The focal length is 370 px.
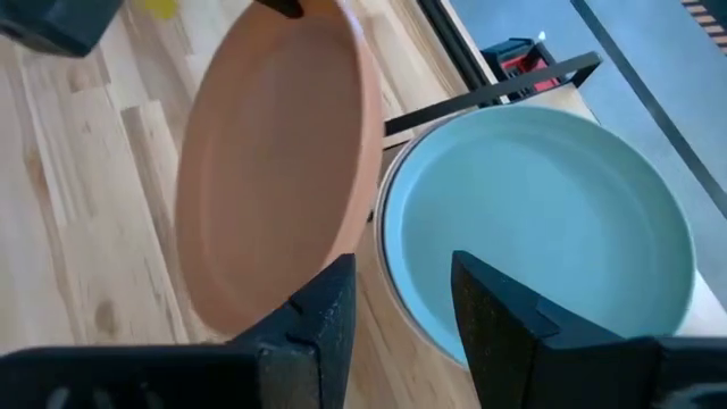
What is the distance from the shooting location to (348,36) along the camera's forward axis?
171mm

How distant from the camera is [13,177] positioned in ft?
1.266

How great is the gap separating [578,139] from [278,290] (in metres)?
0.230

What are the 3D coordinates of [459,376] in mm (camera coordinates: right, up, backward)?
(91, -176, -378)

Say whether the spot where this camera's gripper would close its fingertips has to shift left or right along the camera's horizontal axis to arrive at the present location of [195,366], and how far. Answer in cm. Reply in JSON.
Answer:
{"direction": "left", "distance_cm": 2.7}

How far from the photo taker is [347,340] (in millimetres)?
84

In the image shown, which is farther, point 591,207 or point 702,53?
point 702,53

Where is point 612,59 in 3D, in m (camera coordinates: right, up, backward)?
(1.078, 0.649, -1.625)

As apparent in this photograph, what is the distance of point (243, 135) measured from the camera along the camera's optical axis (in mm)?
231

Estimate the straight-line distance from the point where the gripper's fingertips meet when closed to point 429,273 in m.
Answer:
0.138

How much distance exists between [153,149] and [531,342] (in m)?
0.452

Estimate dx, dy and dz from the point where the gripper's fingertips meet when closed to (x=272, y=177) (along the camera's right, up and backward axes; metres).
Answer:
(-0.067, 0.034, -0.103)

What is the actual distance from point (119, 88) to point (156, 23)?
10.1 centimetres

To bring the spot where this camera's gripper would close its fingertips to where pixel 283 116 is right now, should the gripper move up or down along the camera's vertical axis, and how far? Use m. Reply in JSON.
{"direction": "up", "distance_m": 0.069}

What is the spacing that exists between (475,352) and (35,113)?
0.534 m

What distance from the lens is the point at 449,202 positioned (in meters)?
0.262

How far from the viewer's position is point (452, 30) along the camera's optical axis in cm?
49.5

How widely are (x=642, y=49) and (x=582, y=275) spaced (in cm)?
195.6

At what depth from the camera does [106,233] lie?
1.248 ft

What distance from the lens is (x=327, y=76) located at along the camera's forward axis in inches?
7.32

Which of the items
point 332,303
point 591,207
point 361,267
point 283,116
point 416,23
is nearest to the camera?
point 332,303

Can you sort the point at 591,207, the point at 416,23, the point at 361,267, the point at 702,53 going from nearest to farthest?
the point at 591,207, the point at 361,267, the point at 416,23, the point at 702,53

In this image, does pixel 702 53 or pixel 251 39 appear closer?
pixel 251 39

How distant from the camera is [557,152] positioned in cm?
26.7

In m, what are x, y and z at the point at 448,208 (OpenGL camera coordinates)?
(0.055, -0.002, -0.261)

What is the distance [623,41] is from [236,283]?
6.753 feet

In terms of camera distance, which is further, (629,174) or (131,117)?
(131,117)
